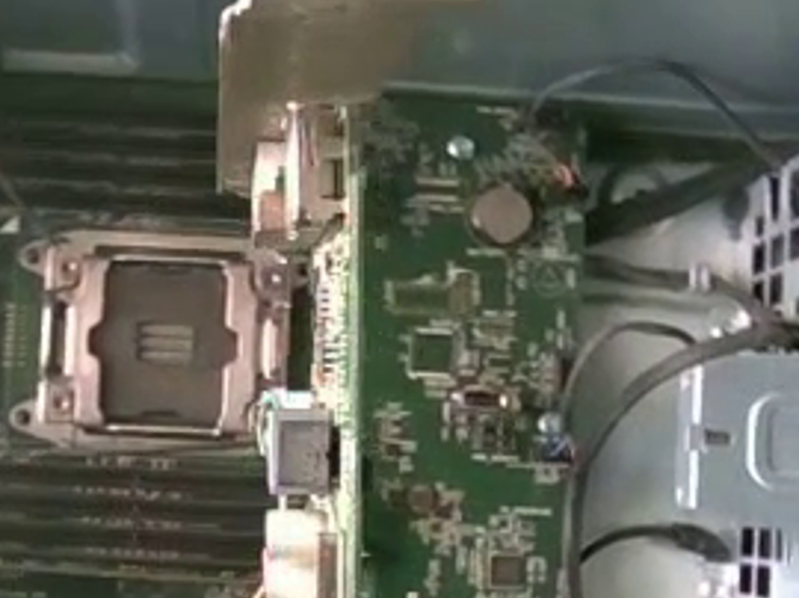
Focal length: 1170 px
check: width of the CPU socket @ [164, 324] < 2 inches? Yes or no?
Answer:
no
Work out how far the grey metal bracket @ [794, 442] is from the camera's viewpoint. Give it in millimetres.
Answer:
325 millimetres
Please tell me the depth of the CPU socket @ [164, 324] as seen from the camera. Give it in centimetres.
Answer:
40.1 centimetres
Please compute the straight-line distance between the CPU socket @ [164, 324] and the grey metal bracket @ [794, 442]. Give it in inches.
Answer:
7.9 inches
